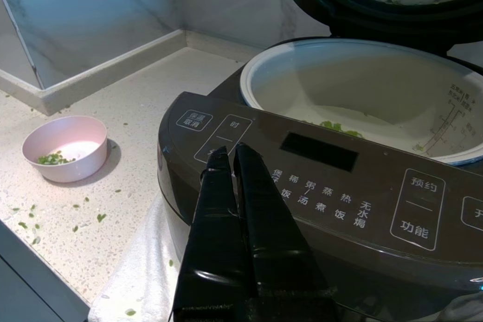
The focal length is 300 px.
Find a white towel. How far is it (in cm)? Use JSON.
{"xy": [138, 290], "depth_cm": 31.2}
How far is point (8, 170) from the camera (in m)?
0.453
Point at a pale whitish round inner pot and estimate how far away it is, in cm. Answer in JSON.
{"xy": [421, 106], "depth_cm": 35.4}
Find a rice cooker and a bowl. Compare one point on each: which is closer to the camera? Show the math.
Rice cooker: at (371, 116), depth ≈ 40.4 cm
Bowl: at (72, 135), depth ≈ 48.6 cm
Compare the depths: 40.4 < 48.6
Answer: rice cooker
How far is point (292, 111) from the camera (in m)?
0.399
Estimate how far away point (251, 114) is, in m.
0.203
